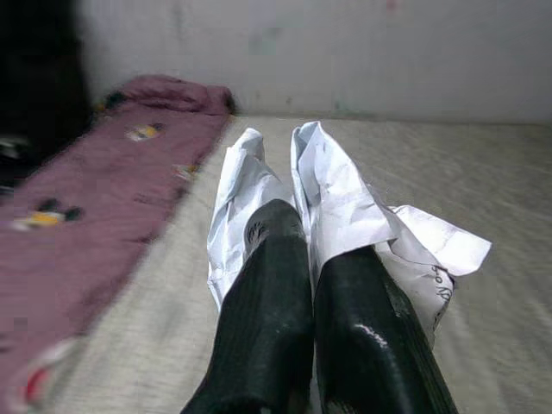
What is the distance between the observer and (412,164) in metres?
1.029

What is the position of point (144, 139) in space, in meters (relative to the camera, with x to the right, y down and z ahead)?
(-0.411, -0.200, 1.100)

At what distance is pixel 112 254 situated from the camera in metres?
0.685

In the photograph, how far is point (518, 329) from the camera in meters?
0.559

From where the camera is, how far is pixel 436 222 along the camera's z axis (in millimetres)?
112

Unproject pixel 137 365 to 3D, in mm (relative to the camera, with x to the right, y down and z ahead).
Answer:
(-203, 238, 515)

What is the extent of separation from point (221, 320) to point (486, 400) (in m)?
0.553

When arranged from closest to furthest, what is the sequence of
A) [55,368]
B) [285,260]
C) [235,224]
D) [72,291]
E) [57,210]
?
[285,260] < [235,224] < [55,368] < [72,291] < [57,210]

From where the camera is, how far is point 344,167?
9.1 centimetres

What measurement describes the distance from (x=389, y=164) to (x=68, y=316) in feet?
2.826

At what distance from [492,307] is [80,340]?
66.9 cm

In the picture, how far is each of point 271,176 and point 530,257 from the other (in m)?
0.785

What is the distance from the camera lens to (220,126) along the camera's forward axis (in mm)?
1211

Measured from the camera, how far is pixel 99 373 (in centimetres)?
50.6

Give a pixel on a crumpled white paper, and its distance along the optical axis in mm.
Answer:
[345,203], 79 mm

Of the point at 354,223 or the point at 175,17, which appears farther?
the point at 175,17

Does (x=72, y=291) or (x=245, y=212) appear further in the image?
(x=72, y=291)

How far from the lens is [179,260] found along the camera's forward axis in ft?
2.289
